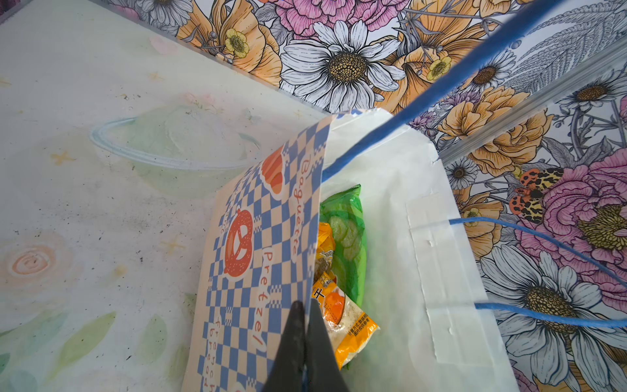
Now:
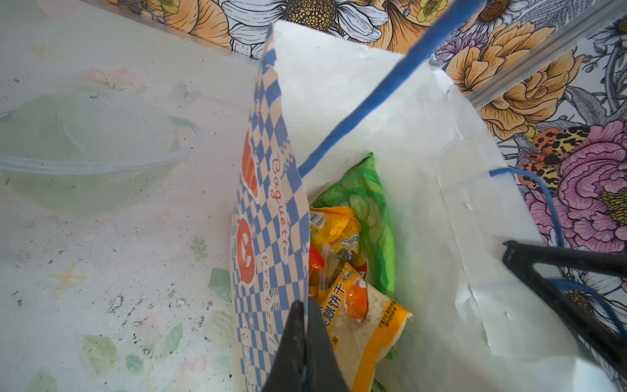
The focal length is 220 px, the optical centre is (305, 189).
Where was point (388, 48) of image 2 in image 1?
[402, 98]
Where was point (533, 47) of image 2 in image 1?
[514, 106]
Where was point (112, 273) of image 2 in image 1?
[203, 247]
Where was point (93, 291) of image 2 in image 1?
[190, 258]
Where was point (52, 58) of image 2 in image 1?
[160, 82]
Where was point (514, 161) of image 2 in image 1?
[505, 194]
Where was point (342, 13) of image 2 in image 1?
[371, 68]
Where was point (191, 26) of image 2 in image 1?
[252, 68]
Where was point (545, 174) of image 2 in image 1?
[531, 206]
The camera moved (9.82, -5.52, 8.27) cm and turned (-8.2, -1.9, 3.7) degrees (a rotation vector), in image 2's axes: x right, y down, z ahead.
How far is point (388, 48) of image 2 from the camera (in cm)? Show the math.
In image 1: (402, 98)
Lens distortion: small, but non-square pixels can throw off triangulation
Depth by eye ≈ 53.7 cm
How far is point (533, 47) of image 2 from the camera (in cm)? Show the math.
In image 1: (514, 106)
Lens distortion: small, but non-square pixels can throw off triangulation
Depth by eye ≈ 55.7 cm
